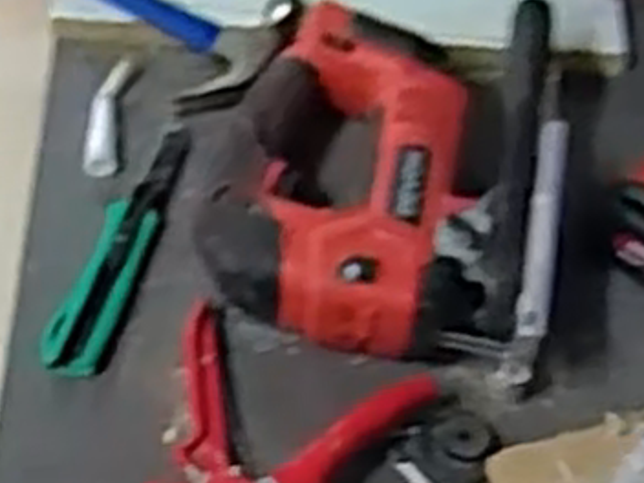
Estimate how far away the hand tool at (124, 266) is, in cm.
88.0
